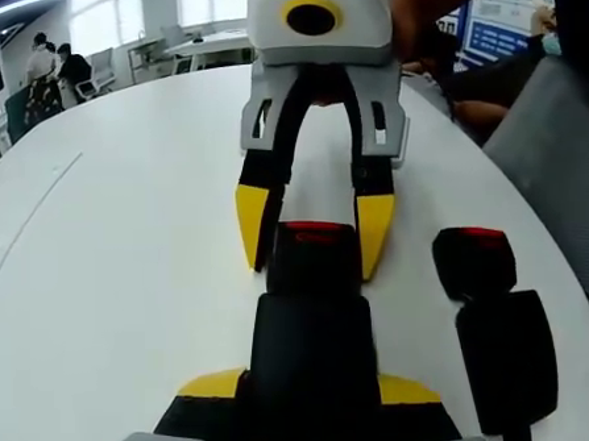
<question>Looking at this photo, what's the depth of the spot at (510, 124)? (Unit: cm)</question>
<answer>26.5 centimeters</answer>
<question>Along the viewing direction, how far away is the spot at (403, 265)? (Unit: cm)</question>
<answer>17.1 centimeters</answer>
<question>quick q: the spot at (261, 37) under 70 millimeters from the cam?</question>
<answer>No</answer>
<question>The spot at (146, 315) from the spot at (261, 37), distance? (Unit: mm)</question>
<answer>170 millimeters</answer>
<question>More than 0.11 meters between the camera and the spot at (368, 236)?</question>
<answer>Yes</answer>
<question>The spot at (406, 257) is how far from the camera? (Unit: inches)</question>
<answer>6.9 inches</answer>
